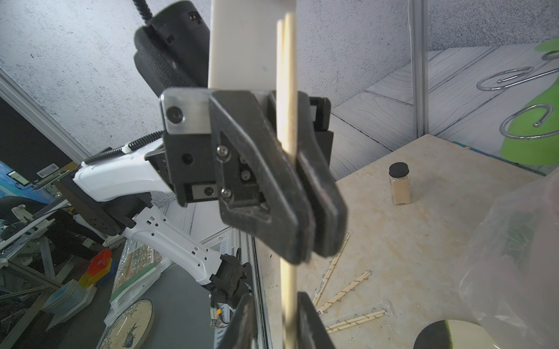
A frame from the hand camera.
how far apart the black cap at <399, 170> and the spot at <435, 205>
Around 12.3 cm
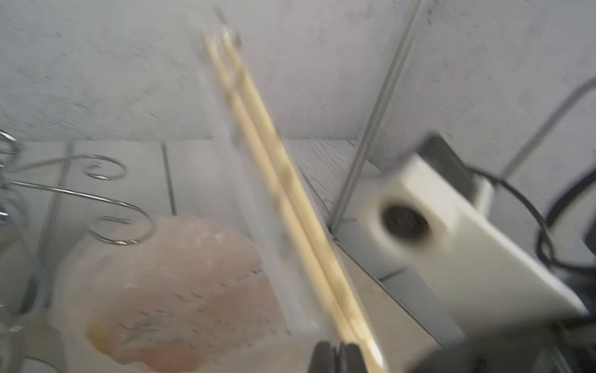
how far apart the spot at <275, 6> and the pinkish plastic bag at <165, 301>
Around 42.3 cm
